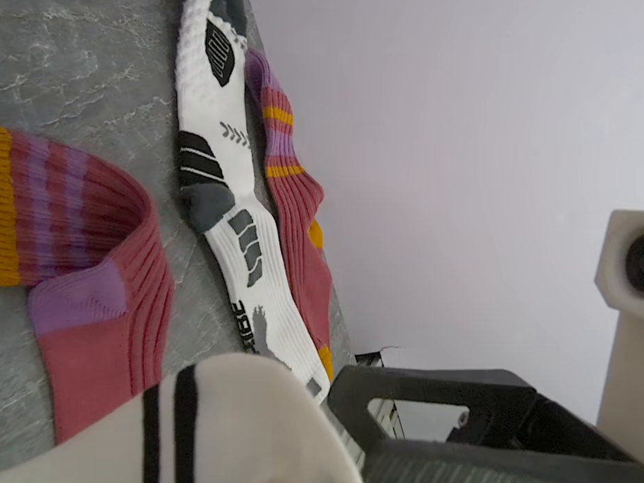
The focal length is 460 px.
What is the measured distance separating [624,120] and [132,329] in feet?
1.633

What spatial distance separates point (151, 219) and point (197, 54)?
0.165m

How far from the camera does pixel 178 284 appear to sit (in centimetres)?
32.8

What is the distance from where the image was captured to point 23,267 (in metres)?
0.230

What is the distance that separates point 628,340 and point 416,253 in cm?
44.9

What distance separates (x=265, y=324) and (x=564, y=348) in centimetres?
39.4

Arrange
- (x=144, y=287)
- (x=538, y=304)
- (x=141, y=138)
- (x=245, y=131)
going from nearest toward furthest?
(x=144, y=287) → (x=141, y=138) → (x=245, y=131) → (x=538, y=304)

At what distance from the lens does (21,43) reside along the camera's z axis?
266mm

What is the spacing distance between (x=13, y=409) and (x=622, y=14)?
22.34 inches

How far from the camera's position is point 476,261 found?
1.839 ft

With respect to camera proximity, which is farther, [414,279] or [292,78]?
[414,279]

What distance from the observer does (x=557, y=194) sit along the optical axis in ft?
1.685

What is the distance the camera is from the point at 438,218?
557mm

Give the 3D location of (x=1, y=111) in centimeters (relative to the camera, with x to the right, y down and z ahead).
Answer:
(-16.1, -6.1, 24.7)

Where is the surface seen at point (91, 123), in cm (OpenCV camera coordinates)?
(-13.9, -6.6, 29.5)

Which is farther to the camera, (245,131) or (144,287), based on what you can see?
(245,131)

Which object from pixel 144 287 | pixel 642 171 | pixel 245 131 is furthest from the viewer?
pixel 642 171

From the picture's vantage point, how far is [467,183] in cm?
53.6

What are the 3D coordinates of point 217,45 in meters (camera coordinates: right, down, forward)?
(-0.085, -0.152, 0.402)

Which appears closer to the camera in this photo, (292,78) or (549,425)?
(549,425)

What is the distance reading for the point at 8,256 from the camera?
22.6cm

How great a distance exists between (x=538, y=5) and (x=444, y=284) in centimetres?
30.1

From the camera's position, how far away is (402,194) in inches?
22.03
